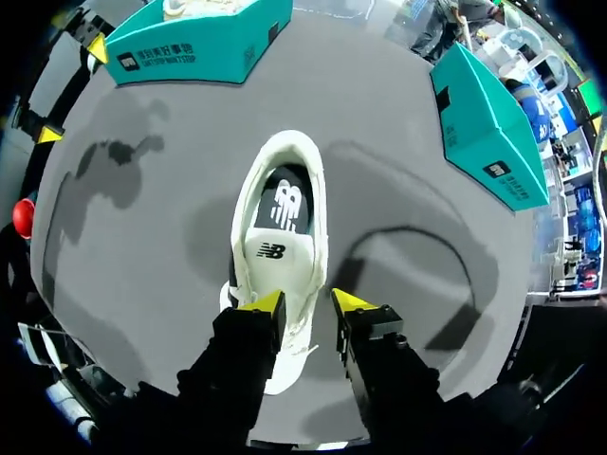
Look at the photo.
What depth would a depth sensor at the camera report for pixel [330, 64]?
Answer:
0.307m
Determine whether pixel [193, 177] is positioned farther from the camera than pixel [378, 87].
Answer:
no
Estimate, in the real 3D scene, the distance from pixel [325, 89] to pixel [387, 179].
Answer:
0.186m
